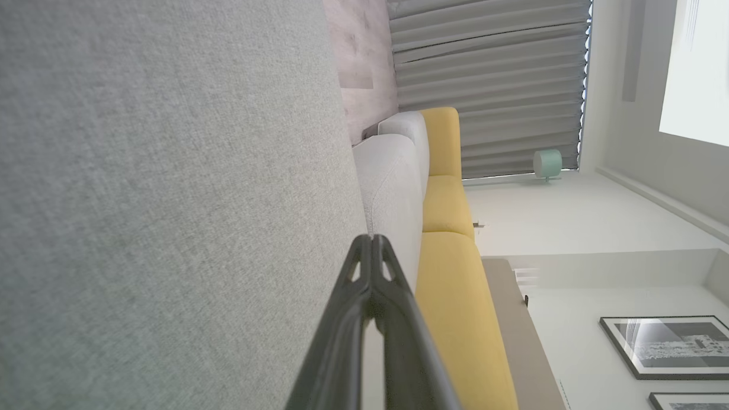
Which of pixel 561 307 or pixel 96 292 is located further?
pixel 561 307

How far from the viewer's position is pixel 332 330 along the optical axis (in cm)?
6.4

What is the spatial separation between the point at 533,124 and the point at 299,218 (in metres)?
3.713

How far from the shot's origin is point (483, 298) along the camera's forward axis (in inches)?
44.85

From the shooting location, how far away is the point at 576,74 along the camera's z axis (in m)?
2.997

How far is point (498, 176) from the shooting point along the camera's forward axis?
11.541 ft

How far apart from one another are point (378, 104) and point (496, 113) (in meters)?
1.702

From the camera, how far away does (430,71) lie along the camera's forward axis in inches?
130.24

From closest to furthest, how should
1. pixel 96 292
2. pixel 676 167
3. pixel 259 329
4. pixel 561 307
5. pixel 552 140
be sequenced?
1. pixel 96 292
2. pixel 259 329
3. pixel 561 307
4. pixel 676 167
5. pixel 552 140

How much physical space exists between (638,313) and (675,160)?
4.791 ft

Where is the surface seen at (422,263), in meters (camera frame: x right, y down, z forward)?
(0.284, 0.290, 1.405)

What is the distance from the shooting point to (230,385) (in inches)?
5.99

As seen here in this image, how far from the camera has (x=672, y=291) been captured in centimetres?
168.5

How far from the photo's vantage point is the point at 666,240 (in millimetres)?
1748

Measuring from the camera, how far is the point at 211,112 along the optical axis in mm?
160

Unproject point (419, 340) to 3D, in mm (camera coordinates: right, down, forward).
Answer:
(12, 29, 61)

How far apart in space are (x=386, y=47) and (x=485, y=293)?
261.4 cm

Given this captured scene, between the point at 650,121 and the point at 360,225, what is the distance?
11.042ft

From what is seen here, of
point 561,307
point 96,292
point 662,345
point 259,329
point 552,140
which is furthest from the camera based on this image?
point 552,140

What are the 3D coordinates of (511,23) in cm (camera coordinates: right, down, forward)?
(151.8, -187.1, 298.5)

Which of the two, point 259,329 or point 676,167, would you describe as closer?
point 259,329

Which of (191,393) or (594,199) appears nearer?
(191,393)

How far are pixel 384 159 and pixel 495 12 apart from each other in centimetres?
300.5
